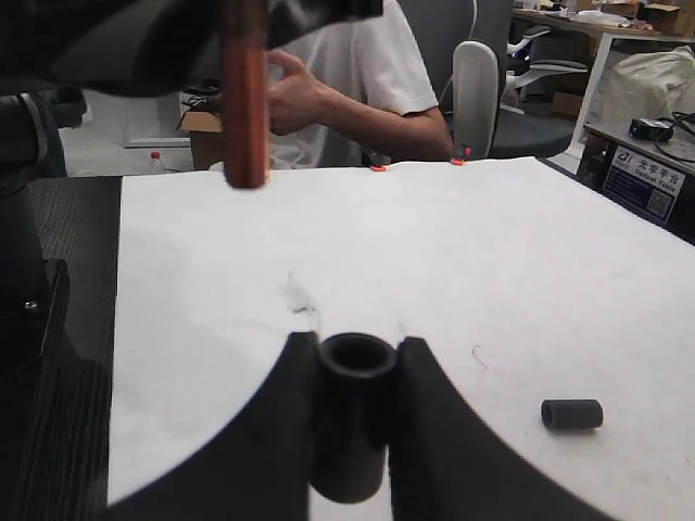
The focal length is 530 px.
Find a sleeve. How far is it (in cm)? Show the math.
Pixel: (570, 413)
Endpoints: (541, 415), (603, 415)
Size in pixels = 603 − 541 = 62 px
Real size ≈ 3.8 cm
Depth = focal length × real size ÷ size in pixels = 530 × 3.8 ÷ 62 = 32.5 cm
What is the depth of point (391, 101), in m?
0.860
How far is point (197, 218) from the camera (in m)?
0.566
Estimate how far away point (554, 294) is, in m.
0.477
